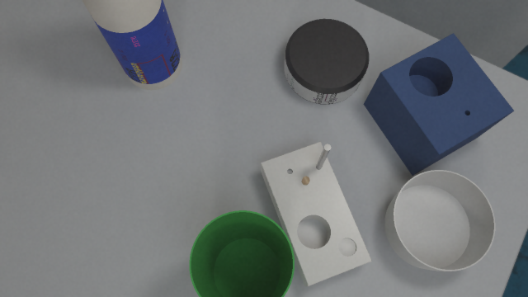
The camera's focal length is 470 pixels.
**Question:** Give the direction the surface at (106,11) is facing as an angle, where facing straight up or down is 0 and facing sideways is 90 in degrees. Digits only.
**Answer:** 65

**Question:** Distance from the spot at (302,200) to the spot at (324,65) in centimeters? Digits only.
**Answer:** 13.8

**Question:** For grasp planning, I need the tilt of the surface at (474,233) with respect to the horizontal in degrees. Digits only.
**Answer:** 84

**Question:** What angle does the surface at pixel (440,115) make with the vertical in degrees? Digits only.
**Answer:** 90

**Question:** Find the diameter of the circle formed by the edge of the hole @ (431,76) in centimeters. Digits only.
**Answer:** 3.9

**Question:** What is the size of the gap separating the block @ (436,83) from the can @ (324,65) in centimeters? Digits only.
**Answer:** 1.5

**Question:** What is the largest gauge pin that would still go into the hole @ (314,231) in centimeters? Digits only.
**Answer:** 3.0

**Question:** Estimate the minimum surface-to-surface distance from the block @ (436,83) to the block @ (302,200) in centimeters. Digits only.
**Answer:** 7.0

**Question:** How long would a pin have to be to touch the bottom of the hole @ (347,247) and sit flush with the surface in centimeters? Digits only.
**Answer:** 0.4

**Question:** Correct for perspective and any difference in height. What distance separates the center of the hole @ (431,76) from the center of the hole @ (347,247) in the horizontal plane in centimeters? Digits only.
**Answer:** 16.4

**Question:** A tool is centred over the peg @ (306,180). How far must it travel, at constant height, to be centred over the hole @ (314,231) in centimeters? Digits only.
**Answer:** 4.7

